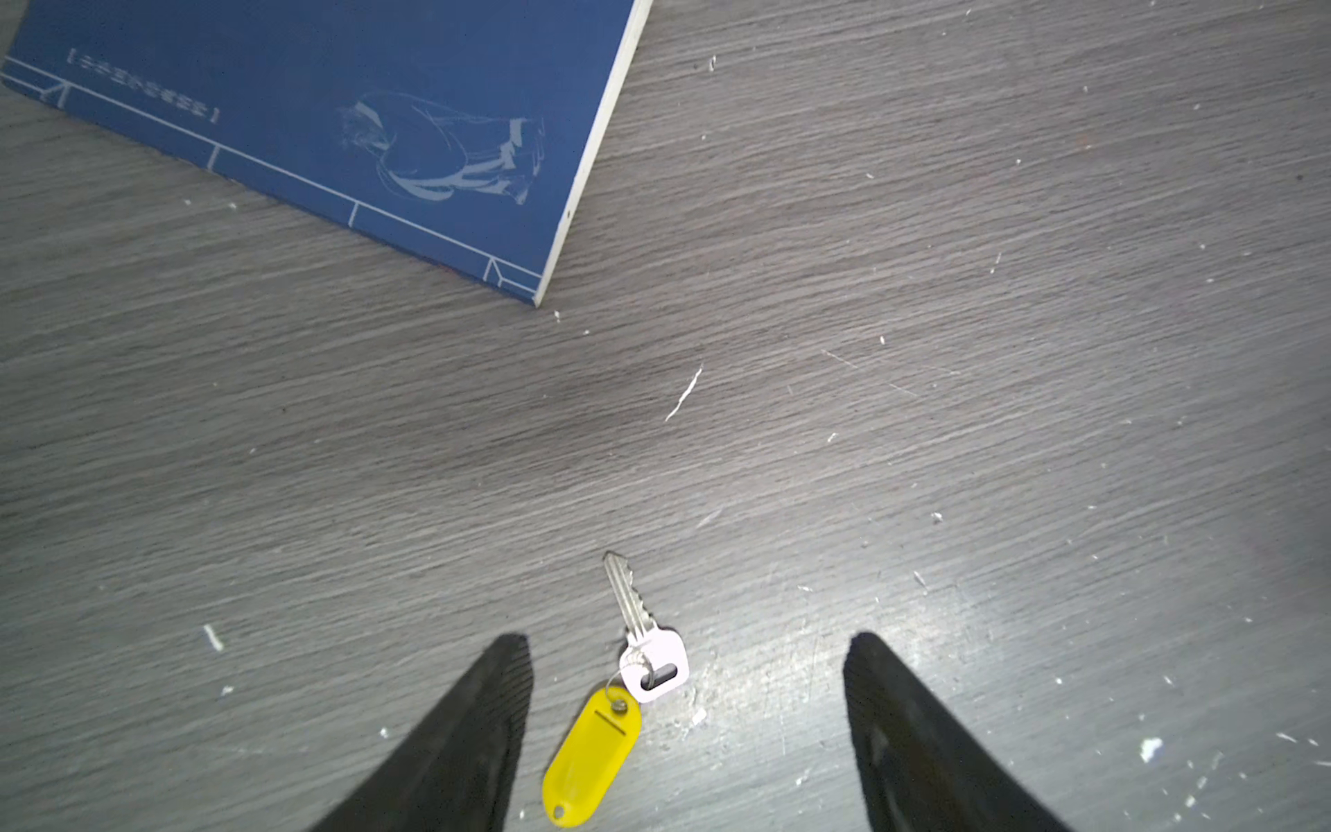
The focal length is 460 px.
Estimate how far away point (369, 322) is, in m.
0.171
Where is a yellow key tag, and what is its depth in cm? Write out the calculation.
Position in the image: (598, 743)
Edge pixels: (564, 742), (617, 773)
Apparent span = sqrt((617 - 564)^2 + (773 - 742)^2) = 61 px
Actual span: about 2.2 cm
Depth = focal length * actual span / apparent span = 460 * 2.2 / 61 = 16.6 cm
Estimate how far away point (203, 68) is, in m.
0.157
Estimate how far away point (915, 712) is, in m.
0.071
